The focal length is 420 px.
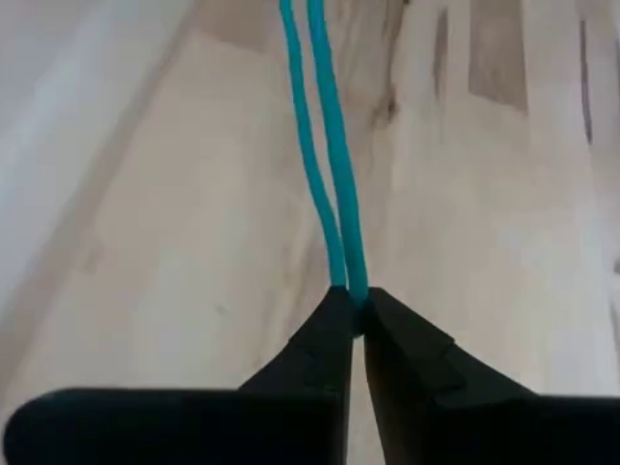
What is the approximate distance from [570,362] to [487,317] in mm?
47

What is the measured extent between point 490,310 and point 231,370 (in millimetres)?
129

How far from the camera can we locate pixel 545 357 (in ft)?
0.672

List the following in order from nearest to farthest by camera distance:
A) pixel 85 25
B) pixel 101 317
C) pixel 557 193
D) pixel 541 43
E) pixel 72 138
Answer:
pixel 101 317 → pixel 72 138 → pixel 85 25 → pixel 557 193 → pixel 541 43

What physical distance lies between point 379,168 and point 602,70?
0.740 ft

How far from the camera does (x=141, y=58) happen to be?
22.6 centimetres

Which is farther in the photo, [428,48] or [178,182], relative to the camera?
[428,48]

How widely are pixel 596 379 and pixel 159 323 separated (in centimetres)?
21.0

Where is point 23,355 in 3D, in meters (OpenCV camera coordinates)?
(-0.108, 0.047, 0.155)

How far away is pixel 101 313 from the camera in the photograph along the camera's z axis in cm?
16.7

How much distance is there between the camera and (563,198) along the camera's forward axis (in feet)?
0.833

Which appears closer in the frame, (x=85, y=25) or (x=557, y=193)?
(x=85, y=25)

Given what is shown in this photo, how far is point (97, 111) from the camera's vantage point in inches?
8.13

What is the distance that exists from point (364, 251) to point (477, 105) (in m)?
0.138

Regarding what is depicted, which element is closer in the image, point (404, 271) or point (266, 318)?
point (266, 318)

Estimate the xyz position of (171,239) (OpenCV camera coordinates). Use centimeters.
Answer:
(-6.3, 0.3, 18.7)

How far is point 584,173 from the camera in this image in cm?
26.7

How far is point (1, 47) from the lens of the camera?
0.689 feet

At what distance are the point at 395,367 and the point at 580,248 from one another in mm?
220

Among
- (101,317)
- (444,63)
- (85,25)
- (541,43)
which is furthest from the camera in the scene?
(541,43)

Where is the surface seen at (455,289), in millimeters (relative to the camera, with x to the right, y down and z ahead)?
(73, 29, 209)

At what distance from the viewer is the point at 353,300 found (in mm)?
96

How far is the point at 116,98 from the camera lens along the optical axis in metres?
0.212
